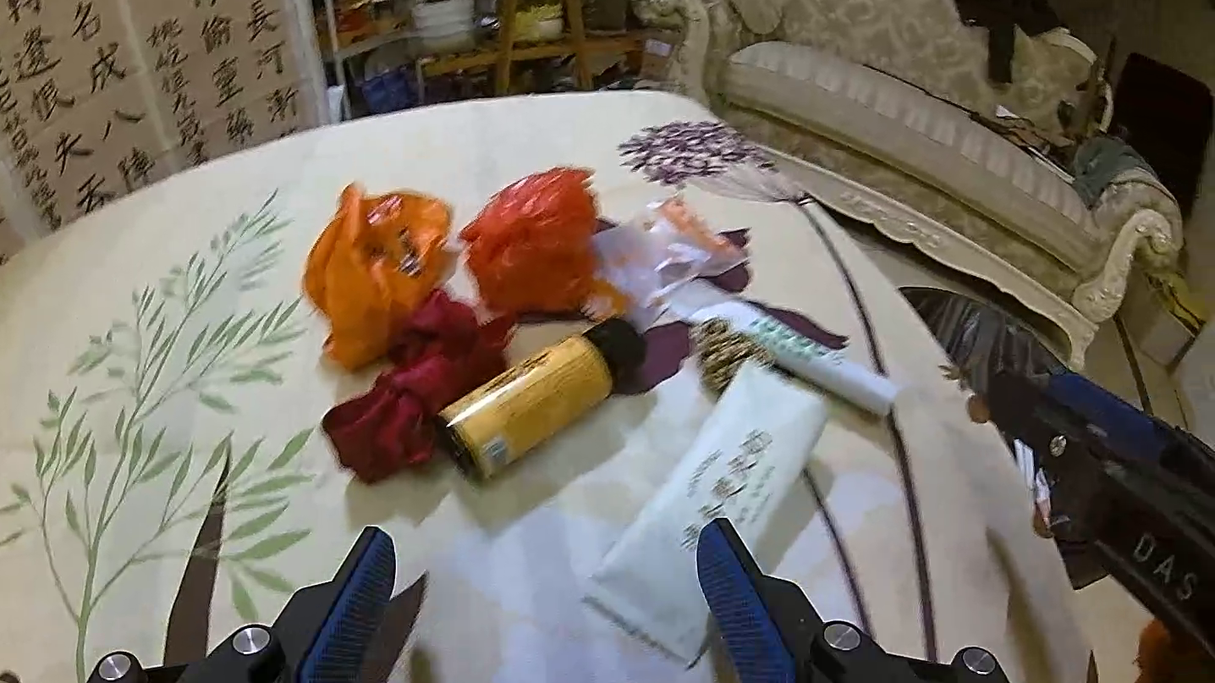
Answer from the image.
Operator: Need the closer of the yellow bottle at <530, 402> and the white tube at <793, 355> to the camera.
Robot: The yellow bottle is nearer.
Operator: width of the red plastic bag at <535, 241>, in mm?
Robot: Around 48 millimeters across.
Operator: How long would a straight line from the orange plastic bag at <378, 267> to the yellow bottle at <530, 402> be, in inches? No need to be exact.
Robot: Straight line: 3 inches.
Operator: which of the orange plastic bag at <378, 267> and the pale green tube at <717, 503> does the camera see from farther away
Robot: The orange plastic bag.
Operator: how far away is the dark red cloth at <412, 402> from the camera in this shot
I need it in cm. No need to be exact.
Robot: 15 centimeters, roughly.
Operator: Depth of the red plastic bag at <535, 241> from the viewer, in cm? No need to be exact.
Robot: 18 centimeters from the camera.
